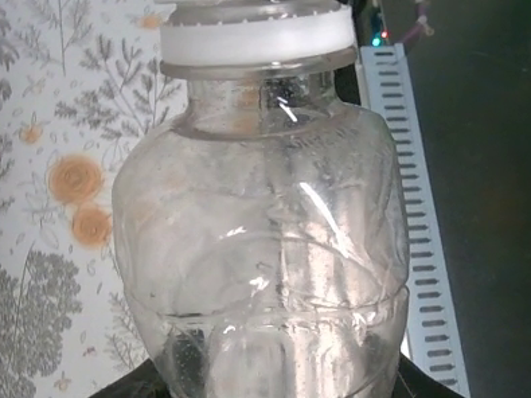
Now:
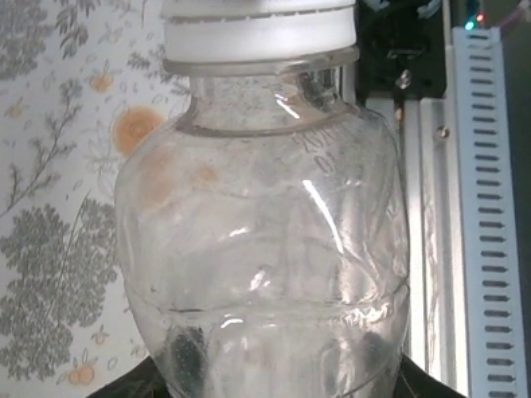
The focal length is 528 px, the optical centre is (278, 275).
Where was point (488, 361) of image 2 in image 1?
[429, 353]
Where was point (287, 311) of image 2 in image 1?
moved
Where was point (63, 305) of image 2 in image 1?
[22, 358]
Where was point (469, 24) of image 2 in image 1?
[376, 41]
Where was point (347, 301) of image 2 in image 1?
moved
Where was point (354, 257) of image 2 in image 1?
moved
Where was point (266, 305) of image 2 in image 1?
moved
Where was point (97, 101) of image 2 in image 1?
[29, 153]
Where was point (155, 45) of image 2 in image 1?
[79, 92]
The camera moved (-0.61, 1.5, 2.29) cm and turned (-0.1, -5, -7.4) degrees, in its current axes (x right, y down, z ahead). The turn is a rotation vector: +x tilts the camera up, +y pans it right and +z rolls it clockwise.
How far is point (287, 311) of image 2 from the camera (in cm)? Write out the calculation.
Match in image 1: it moved, so can't triangulate
Estimated depth ≈ 8.1 cm
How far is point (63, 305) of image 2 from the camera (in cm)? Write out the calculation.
Match in image 1: (22, 358)
Lens distortion: small
Corrected for the turn = (22, 358) rotated by (0.1, 5, 7.4) degrees = (69, 324)
Parallax in y = 324 − 305 = 19 px
Pixels from centre = 324 − 275 = 49 px
Depth = (focal length × move down − pixels from centre × move ahead) ÷ parallax = (528 × 1.5 − 49 × 2.29) ÷ 19 = (792 − 112.21) ÷ 19 = 679.79 ÷ 19 = 35.8 cm
